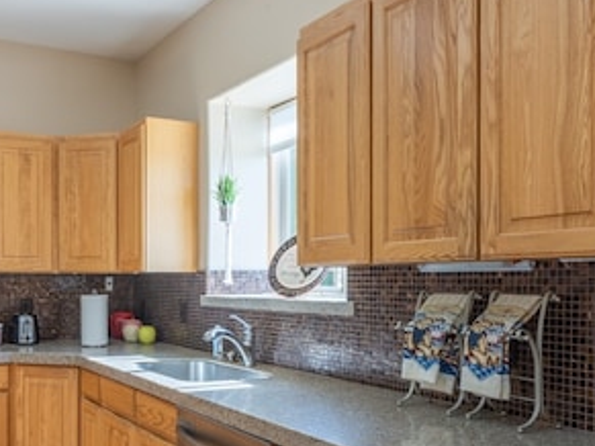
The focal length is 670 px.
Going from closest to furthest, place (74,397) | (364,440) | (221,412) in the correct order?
(364,440)
(221,412)
(74,397)

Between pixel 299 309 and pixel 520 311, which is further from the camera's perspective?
pixel 299 309

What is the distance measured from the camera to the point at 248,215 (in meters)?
3.53

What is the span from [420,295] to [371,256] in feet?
0.99

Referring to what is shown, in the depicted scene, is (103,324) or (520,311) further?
(103,324)

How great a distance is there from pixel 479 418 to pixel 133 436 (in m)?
1.46

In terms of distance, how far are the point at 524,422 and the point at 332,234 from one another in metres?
0.75

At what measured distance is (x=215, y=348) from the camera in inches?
122

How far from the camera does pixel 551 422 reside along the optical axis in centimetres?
176

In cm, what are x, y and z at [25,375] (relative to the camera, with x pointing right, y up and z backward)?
(-143, -80, -331)

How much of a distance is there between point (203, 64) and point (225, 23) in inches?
11.5

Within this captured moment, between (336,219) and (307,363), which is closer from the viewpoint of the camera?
(336,219)

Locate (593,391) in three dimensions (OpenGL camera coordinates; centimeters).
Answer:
(72, -42, -170)

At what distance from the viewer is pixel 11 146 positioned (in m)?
3.76

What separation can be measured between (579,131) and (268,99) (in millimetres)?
2226

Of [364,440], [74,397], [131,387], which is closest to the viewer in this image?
[364,440]

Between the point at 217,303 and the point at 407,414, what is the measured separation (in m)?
1.66

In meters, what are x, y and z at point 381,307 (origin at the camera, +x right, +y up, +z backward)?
(0.28, -0.30, -2.35)

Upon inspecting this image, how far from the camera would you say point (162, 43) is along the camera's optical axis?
4.22 metres

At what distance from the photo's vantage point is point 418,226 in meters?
1.79

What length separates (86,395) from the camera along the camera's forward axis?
3.20 metres

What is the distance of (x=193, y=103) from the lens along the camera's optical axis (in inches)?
149

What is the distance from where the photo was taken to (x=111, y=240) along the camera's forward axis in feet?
12.6
